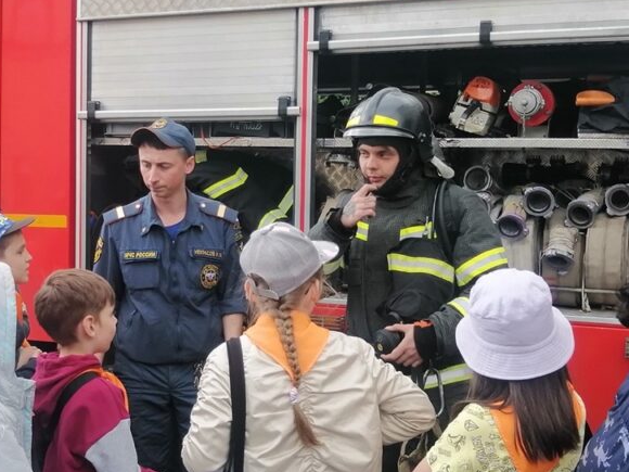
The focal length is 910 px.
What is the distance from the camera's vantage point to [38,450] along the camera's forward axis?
8.50 feet

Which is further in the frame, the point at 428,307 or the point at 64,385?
the point at 428,307

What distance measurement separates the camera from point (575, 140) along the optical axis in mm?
3584

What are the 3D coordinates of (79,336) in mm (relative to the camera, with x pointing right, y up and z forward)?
(-661, -286, 2566)

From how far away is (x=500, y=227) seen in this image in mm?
3845

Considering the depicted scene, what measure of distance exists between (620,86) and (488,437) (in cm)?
224

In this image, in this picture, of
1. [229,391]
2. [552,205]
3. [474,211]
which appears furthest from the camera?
[552,205]

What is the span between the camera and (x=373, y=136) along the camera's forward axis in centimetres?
304

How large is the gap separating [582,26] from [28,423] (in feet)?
8.01

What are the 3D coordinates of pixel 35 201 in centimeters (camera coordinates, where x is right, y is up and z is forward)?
(-141, 17, 468)

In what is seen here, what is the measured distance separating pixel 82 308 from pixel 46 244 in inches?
86.9

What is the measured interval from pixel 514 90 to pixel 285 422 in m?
2.39

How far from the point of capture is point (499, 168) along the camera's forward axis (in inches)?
161

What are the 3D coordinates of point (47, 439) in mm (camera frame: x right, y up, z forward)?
(-751, -574, 2541)

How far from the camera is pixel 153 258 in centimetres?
345

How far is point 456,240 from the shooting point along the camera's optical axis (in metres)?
3.09

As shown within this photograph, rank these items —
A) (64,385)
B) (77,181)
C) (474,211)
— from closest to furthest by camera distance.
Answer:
(64,385)
(474,211)
(77,181)

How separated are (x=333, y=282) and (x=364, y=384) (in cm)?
179

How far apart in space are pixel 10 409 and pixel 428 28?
2314 mm

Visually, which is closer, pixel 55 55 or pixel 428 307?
pixel 428 307

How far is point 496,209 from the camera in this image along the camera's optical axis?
156 inches

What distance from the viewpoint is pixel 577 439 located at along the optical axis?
1969 millimetres

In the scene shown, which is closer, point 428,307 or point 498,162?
point 428,307
